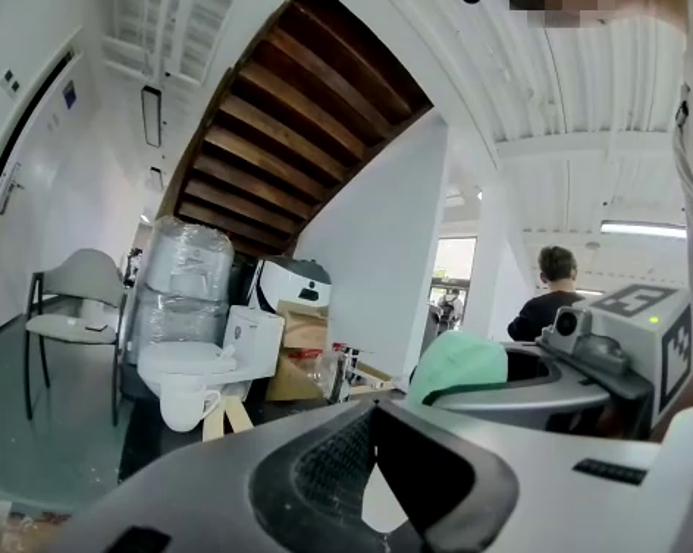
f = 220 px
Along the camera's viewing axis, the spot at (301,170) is 1.94 metres out.
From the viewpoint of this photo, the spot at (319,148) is 1.79 metres away.
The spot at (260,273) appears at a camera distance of 1.57 metres.
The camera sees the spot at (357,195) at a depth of 1.92 metres.
